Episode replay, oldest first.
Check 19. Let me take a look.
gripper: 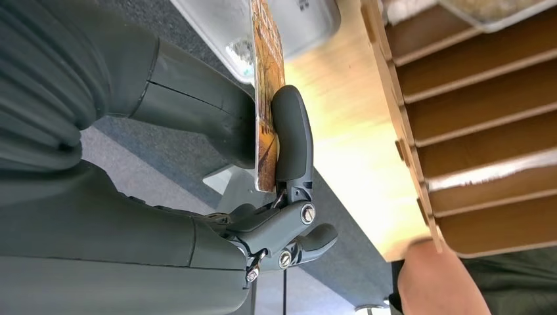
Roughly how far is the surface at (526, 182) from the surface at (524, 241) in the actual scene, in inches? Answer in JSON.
{"result_in": 1.4}

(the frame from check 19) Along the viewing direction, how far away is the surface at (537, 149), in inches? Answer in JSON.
{"result_in": 5.6}

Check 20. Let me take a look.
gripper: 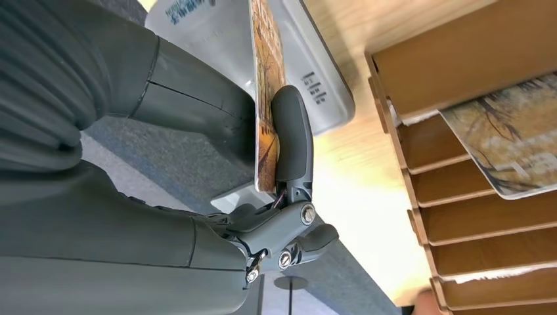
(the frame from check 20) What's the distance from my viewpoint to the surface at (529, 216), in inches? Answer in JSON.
{"result_in": 5.6}

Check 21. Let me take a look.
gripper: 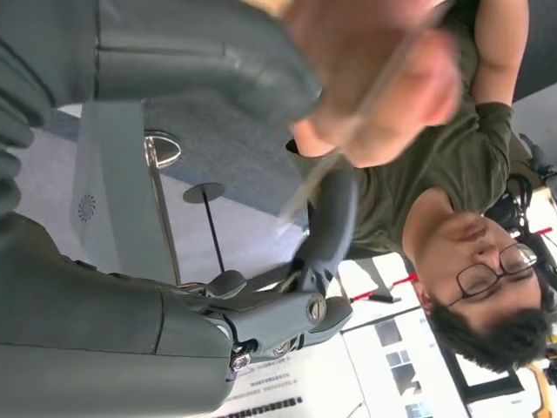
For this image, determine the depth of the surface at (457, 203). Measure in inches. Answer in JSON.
{"result_in": 25.3}

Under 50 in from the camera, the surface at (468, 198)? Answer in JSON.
{"result": true}

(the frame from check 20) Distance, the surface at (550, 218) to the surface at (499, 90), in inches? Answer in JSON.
{"result_in": 2.7}

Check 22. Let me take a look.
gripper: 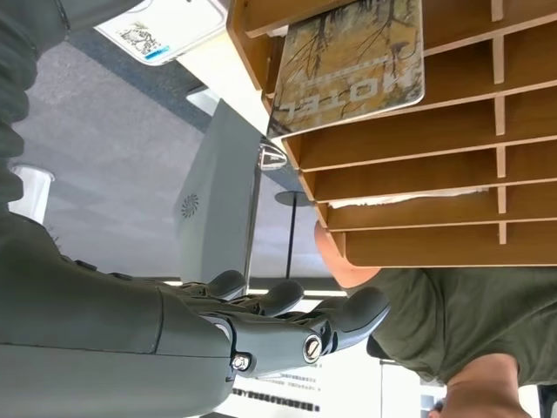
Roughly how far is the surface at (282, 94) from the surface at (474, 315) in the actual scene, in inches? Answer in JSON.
{"result_in": 24.3}

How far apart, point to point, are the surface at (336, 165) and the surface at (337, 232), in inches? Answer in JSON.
{"result_in": 2.4}

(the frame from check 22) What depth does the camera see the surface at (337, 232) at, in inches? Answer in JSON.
{"result_in": 9.3}

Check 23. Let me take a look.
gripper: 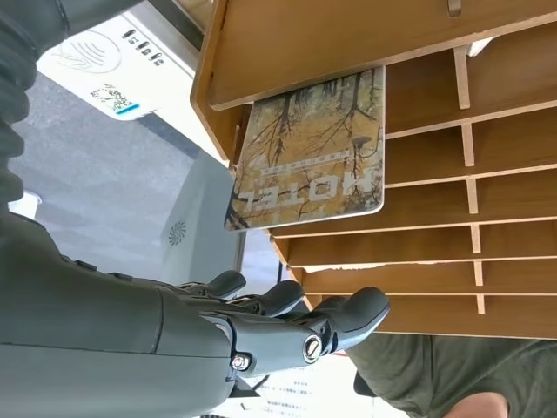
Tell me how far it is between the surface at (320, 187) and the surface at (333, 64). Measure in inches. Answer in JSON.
{"result_in": 1.8}

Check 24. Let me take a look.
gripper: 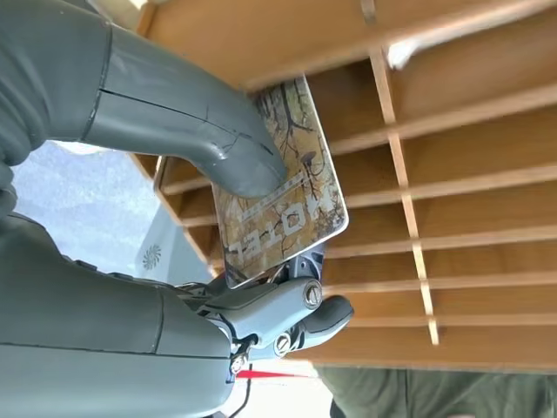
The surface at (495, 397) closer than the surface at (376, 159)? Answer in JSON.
{"result": false}

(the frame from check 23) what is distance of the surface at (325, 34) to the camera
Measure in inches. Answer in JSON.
{"result_in": 5.2}

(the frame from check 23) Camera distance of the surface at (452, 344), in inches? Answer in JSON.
{"result_in": 23.6}

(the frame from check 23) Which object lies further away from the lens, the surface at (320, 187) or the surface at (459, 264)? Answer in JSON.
{"result": "surface at (459, 264)"}

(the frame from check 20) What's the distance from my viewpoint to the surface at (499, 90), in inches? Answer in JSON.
{"result_in": 5.1}

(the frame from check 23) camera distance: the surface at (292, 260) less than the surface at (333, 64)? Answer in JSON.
{"result": false}

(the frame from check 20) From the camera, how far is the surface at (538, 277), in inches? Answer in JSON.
{"result_in": 6.2}

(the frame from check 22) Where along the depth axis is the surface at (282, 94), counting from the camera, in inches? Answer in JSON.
{"result_in": 5.2}

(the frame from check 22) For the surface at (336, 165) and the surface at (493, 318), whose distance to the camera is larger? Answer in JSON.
{"result": "surface at (493, 318)"}

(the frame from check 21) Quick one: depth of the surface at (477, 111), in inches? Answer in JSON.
{"result_in": 26.7}

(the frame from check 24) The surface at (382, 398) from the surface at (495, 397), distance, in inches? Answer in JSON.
{"result_in": 7.4}

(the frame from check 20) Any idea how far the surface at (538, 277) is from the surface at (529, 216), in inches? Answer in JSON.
{"result_in": 1.7}

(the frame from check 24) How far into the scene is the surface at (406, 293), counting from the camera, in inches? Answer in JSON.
{"result_in": 7.1}

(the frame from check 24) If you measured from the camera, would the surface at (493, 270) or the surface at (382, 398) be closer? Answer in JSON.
{"result": "surface at (493, 270)"}

